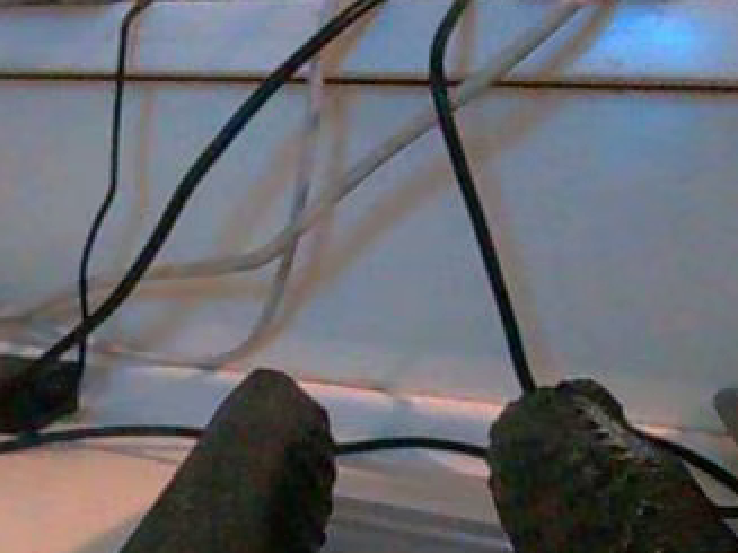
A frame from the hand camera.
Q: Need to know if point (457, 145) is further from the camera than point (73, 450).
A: nope
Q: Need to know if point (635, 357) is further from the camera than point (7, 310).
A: nope
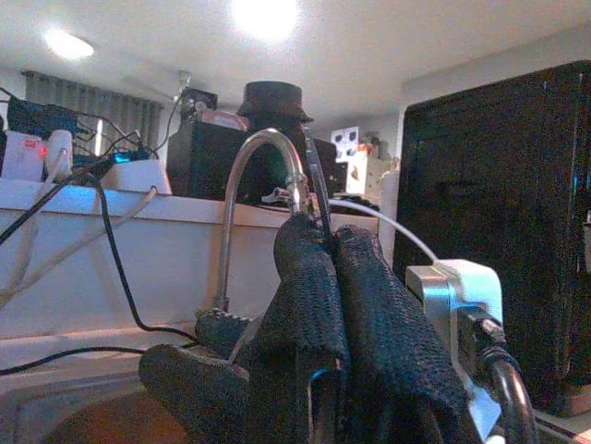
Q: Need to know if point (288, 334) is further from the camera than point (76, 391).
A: nope
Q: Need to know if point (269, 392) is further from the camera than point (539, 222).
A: nope
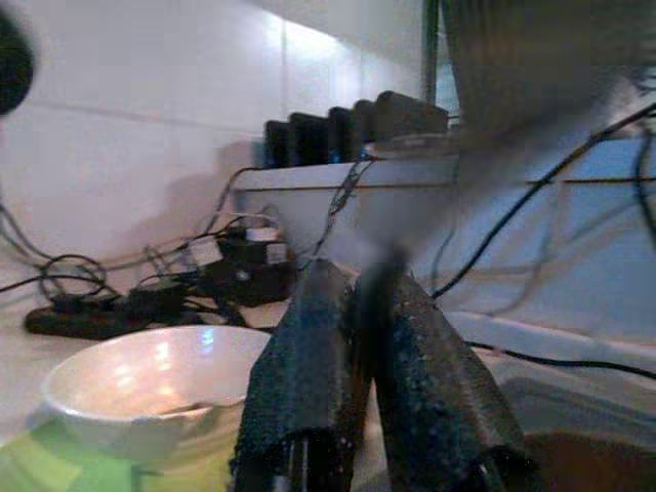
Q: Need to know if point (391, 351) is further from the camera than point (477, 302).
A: nope
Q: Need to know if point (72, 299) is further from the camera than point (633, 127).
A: yep
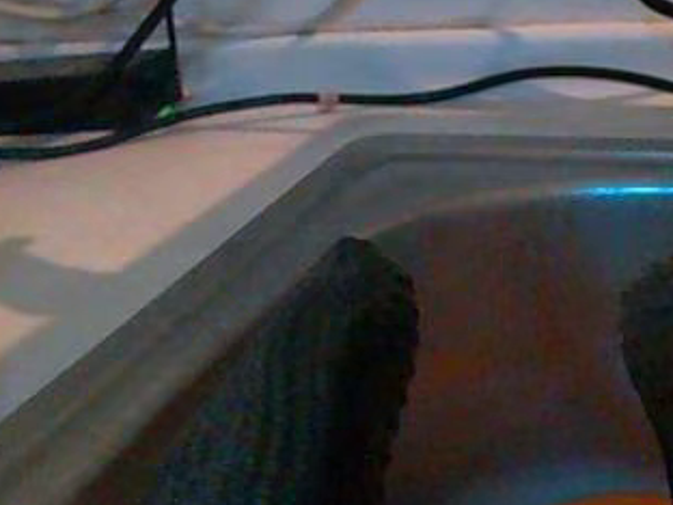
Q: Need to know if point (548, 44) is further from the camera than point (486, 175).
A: yep
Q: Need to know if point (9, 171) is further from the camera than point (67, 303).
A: yep
